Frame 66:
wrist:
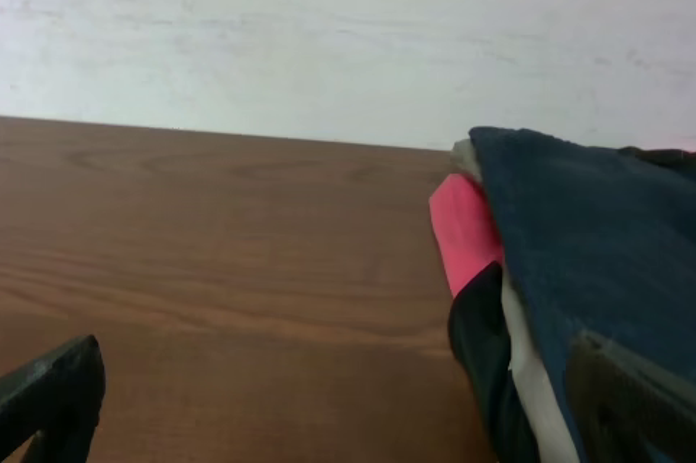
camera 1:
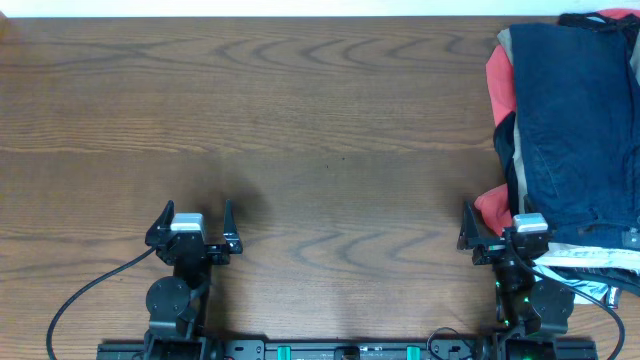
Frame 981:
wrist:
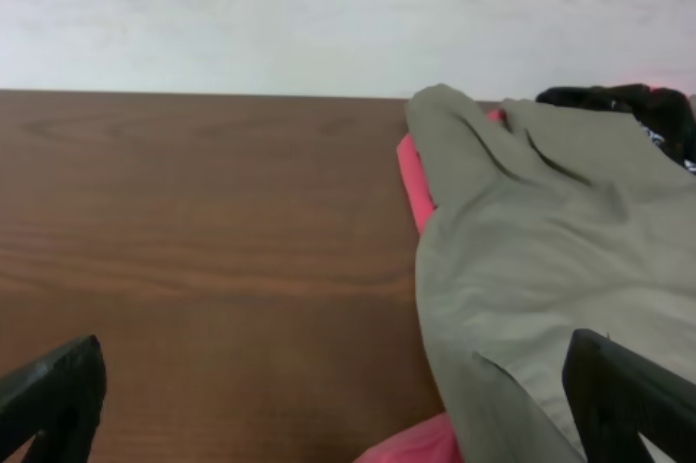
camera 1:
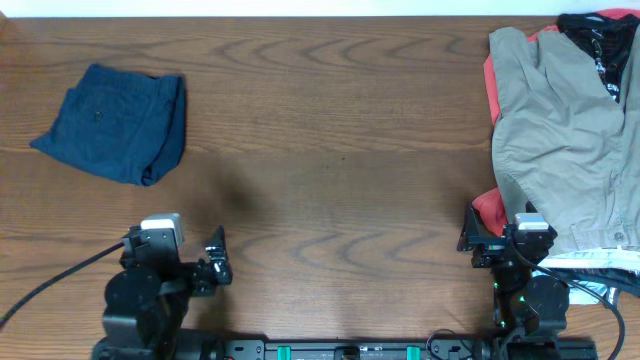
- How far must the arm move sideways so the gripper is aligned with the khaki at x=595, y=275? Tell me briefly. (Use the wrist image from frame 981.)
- Something like 17.4cm to the right.
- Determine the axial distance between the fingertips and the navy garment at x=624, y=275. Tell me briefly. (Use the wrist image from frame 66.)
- 21.1cm in the pointing direction.
